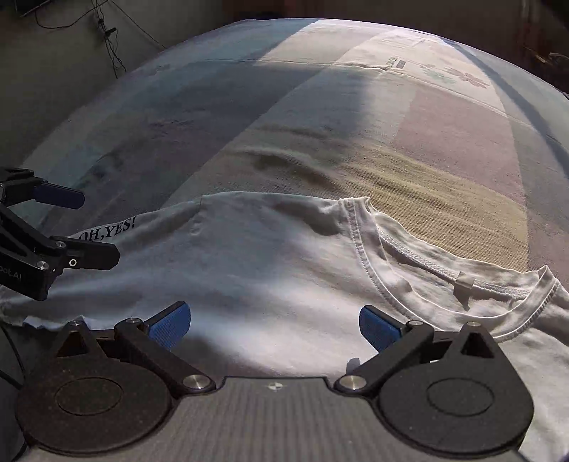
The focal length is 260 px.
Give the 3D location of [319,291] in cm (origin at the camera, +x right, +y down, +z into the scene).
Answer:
(3.1, 3.4, 18.4)

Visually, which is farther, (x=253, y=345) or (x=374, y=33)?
(x=374, y=33)

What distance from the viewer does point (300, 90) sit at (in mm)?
358

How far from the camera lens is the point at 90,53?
0.94 meters

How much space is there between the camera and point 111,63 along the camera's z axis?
109.2 centimetres

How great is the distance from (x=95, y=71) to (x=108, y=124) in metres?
1.17

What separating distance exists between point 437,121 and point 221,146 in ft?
0.94

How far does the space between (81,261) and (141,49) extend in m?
1.83

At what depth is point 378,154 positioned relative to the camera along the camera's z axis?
0.25m

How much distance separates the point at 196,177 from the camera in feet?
0.90

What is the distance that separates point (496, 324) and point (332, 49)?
63.4 centimetres

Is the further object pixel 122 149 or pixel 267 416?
pixel 122 149

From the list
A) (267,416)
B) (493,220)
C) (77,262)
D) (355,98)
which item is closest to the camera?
(267,416)

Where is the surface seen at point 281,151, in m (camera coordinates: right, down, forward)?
(0.006, -0.100, 0.274)

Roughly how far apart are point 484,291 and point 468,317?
2.6cm

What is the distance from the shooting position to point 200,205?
0.792 feet

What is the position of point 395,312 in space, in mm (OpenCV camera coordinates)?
(83, 48, 166)

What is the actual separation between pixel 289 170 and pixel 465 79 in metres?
0.50

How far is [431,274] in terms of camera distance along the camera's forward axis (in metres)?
0.17

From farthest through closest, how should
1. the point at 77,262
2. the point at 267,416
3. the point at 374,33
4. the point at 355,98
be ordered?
the point at 374,33
the point at 355,98
the point at 77,262
the point at 267,416

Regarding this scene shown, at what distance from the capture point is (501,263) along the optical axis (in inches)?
6.41

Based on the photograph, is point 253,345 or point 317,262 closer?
point 253,345

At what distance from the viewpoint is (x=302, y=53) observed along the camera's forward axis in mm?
494
